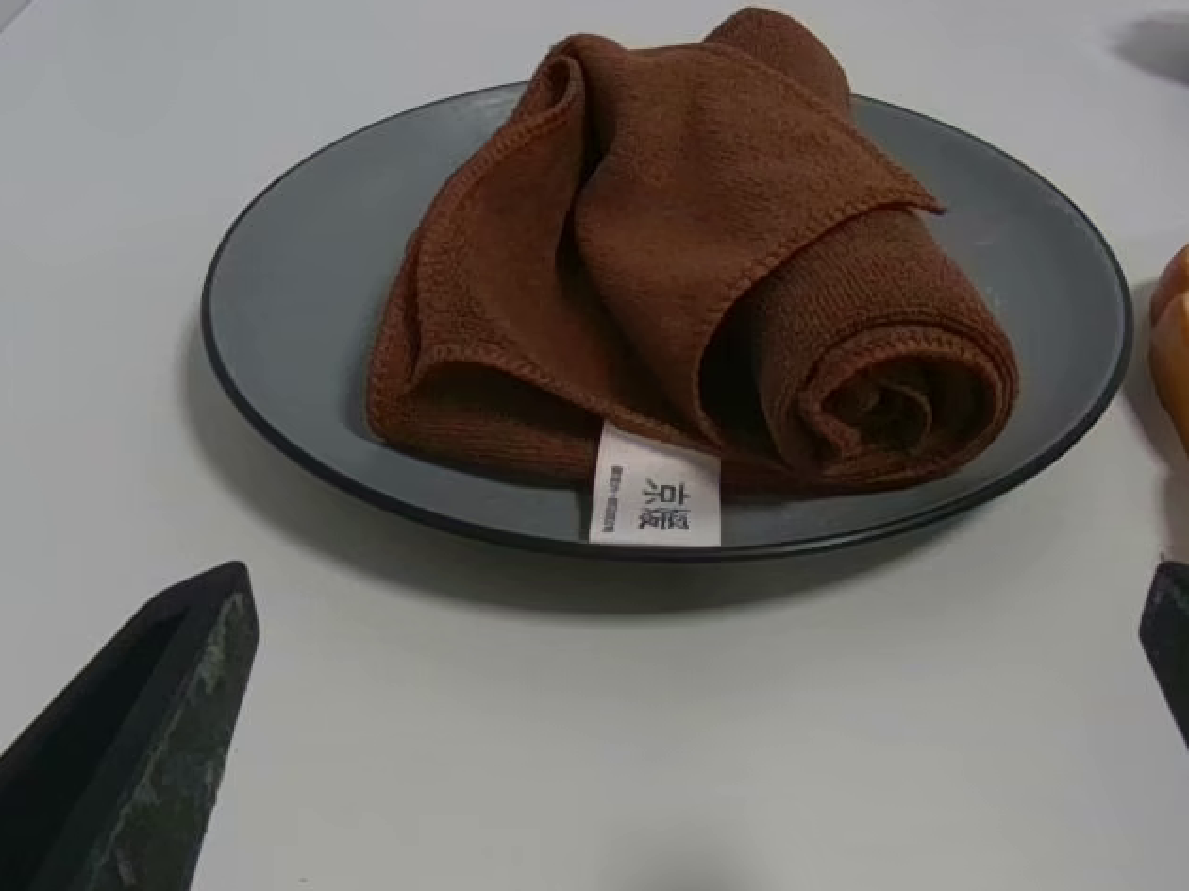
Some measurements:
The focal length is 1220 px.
How broad is the towel located at (697, 259)?
Options: 0.123m | 0.709m | 0.220m | 0.395m

0.123m

What's the camera depth reading for the plate located at (301, 299)?
Options: 0.502m | 0.820m | 0.307m

0.307m

Guess how far the towel located at (697, 259) is from the lens.
Options: 0.087m | 0.181m | 0.125m | 0.262m

0.262m

